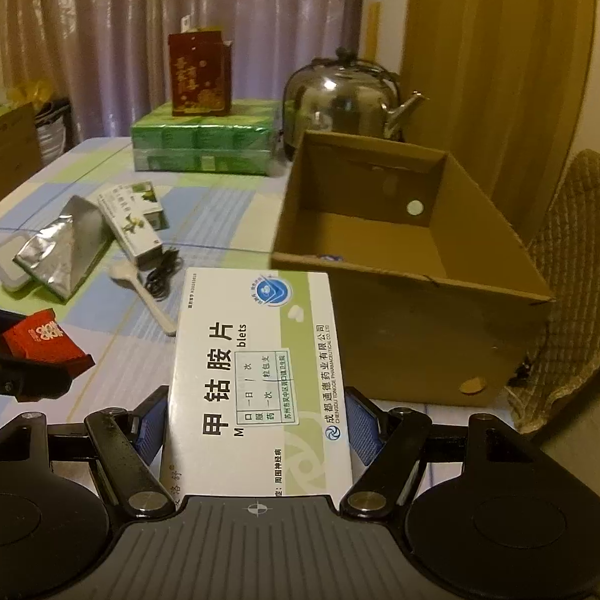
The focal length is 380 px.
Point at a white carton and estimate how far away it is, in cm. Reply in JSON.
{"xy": [256, 423], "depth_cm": 12.0}
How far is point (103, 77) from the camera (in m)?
1.35
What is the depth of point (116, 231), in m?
0.43
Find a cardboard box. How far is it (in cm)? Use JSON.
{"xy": [442, 301], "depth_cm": 22.0}
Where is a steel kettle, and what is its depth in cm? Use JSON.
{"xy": [345, 94], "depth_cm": 58.5}
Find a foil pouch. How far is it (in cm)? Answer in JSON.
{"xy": [62, 254], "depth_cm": 38.8}
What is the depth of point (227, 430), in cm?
11.8
